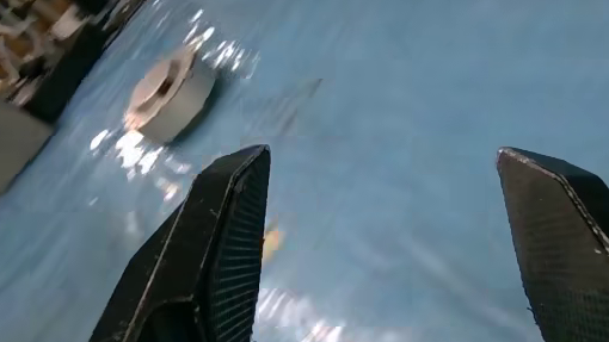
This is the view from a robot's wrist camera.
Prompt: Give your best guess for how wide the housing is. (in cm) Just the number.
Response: 8.1

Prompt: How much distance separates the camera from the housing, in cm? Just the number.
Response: 39.3

